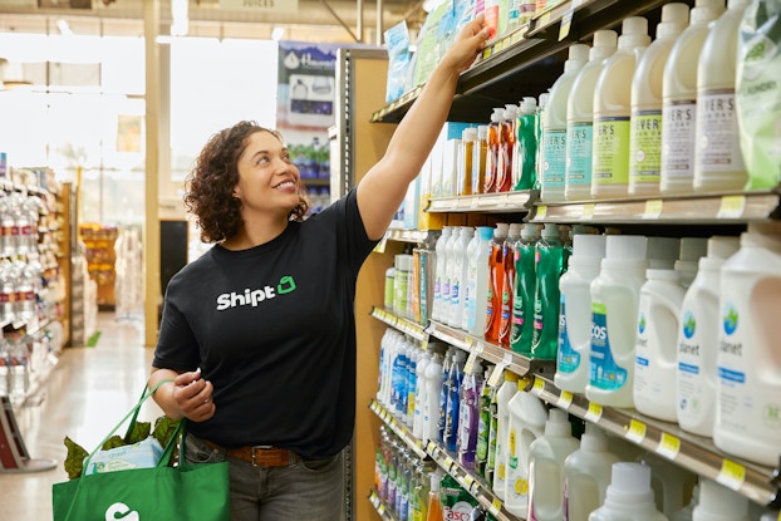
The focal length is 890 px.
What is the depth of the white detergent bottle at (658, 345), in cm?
174.8
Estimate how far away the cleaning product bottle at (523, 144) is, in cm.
255.7
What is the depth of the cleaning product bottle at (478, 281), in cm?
289.6
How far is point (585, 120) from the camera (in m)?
2.02
